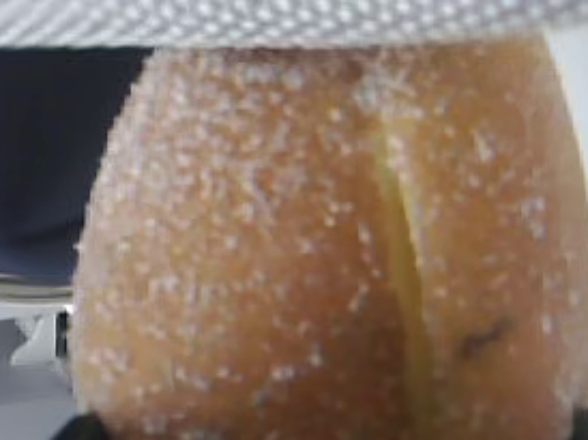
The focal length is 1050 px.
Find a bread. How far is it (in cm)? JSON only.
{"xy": [337, 292], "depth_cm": 9.8}
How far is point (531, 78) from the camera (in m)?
0.109
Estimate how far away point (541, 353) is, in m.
0.103
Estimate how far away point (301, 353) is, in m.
0.098
